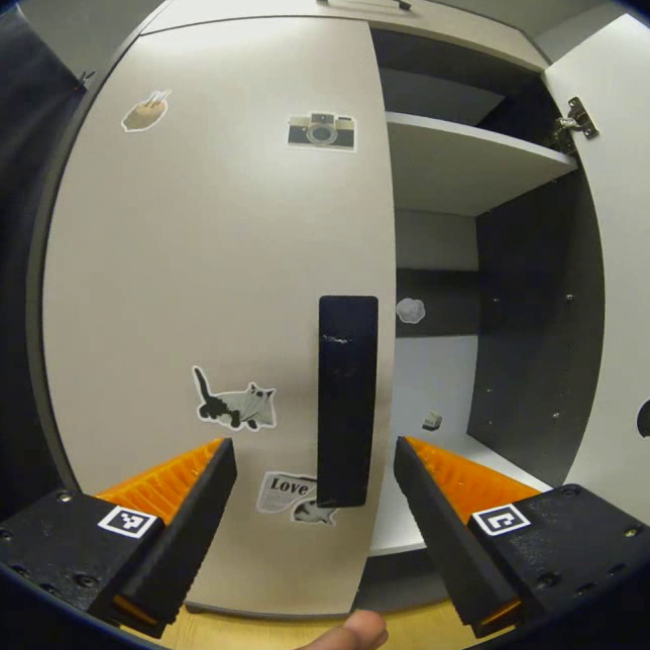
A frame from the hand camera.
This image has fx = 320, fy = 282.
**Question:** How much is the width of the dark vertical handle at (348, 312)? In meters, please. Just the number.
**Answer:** 0.028

